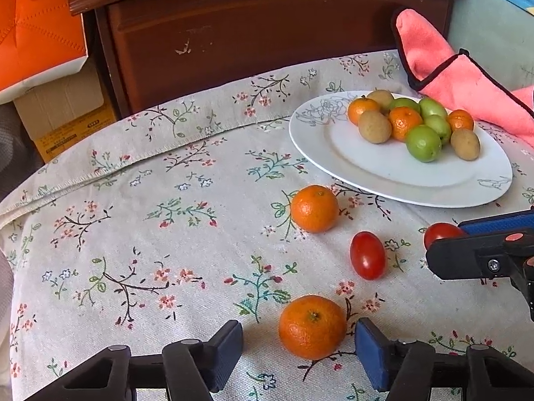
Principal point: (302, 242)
1. Where is the mandarin located with respect to the camera? Answer as x, y, z in millimetres, with axes x right, y down, z forward.
(5, 35, 145)
